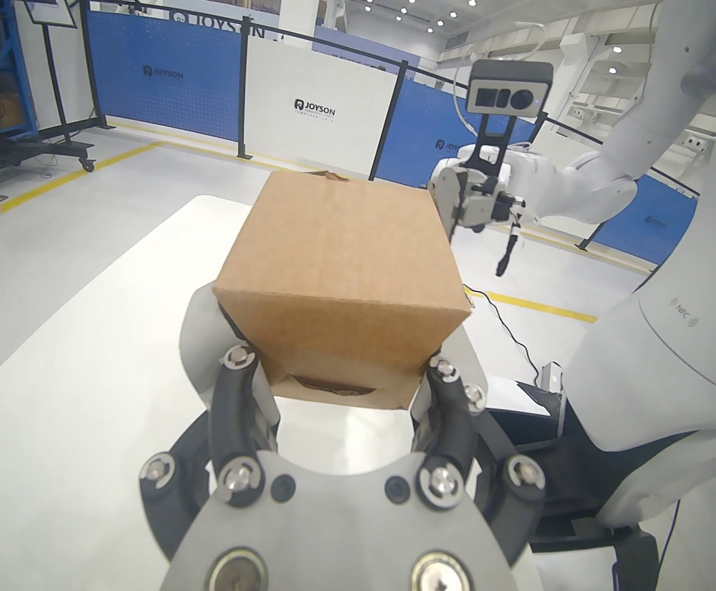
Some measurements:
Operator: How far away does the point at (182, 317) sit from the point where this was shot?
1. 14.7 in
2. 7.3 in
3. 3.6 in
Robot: 1
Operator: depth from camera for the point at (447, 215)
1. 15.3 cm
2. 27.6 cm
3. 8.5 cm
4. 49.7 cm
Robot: 2
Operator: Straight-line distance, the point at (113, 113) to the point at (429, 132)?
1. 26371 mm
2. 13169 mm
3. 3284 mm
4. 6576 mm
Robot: 3
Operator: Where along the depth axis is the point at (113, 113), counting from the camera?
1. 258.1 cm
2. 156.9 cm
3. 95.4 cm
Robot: 1
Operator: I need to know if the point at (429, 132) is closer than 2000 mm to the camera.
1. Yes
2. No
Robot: 2
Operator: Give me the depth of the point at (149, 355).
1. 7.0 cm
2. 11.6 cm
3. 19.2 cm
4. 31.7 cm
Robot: 4
